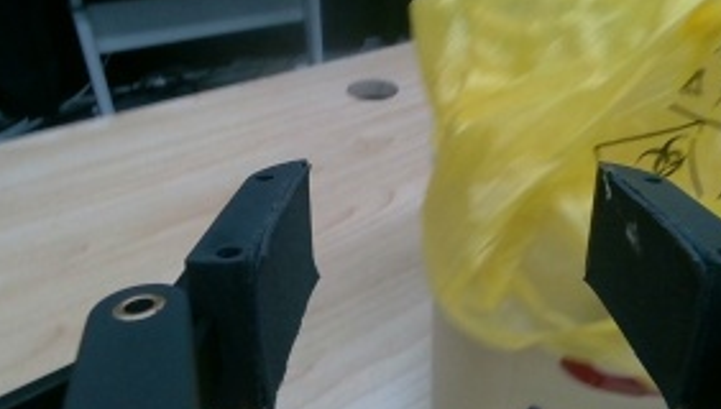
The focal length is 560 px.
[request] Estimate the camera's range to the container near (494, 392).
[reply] Approx. 18.7 centimeters.
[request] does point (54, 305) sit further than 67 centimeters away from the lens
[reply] No.
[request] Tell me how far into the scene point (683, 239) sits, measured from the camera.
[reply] Approx. 7.3 centimeters.
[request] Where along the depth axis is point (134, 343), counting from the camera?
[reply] Approx. 6.3 centimeters.
